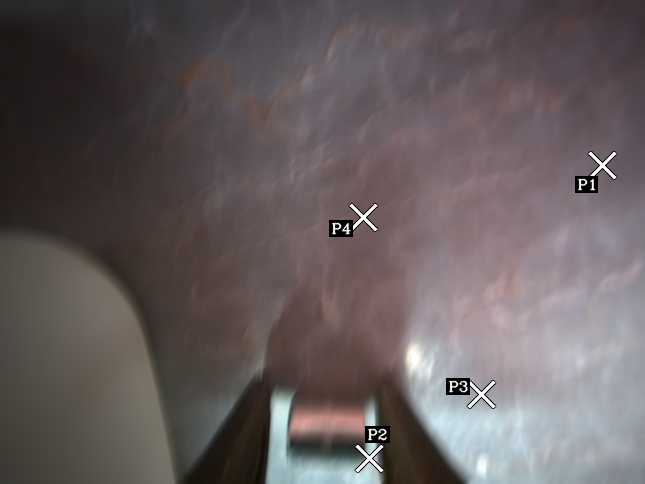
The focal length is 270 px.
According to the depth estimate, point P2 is 4.1 in from the camera.
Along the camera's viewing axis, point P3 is 3.9 in out.
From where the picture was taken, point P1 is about 3.3 in away.
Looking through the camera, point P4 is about 3.5 in away.
